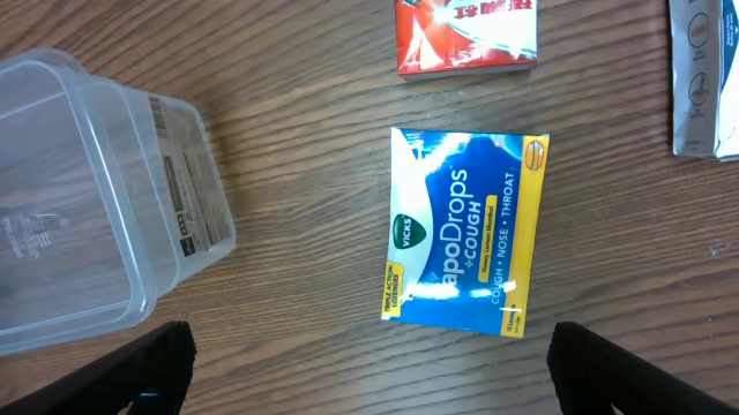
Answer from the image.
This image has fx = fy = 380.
the yellow label at (394, 271) approach depth from the fingertips ... 0.107 m
side offset from the gripper to the red box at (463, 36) ... right by 0.049 m
left/right shift for the yellow label at (394, 271) ... right by 0.015 m
